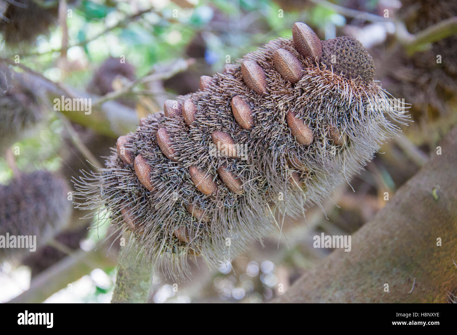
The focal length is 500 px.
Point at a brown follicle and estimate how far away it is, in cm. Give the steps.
Pixel: (306, 41)
Endpoints: (294, 23), (319, 59)
Size in pixels = √((319 - 294)² + (59 - 23)²) = 44 px
True size ≈ 1.8 cm
Distance = focal length × true size / size in pixels = 500 × 1.8 / 44 = 20.5 cm
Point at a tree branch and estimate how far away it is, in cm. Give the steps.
Pixel: (64, 274)
Endpoints: (8, 301), (106, 251)
Size in pixels = √((106 - 8)² + (301 - 251)²) = 110 px
True size ≈ 9.9 cm
Distance = focal length × true size / size in pixels = 500 × 9.9 / 110 = 45.0 cm
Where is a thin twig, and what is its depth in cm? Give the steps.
Pixel: (96, 36)
Endpoints: (19, 55), (152, 8)
Size in pixels = √((152 - 19)² + (55 - 8)²) = 141 px
True size ≈ 11.3 cm
Distance = focal length × true size / size in pixels = 500 × 11.3 / 141 = 40.1 cm
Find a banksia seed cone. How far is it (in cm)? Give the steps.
Pixel: (274, 153)
Endpoints: (112, 222), (372, 80)
Size in pixels = √((372 - 112)² + (222 - 80)²) = 296 px
True size ≈ 12.6 cm
Distance = focal length × true size / size in pixels = 500 × 12.6 / 296 = 21.3 cm
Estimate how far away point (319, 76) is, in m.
0.204
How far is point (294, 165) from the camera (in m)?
0.209
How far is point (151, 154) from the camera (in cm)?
21.5
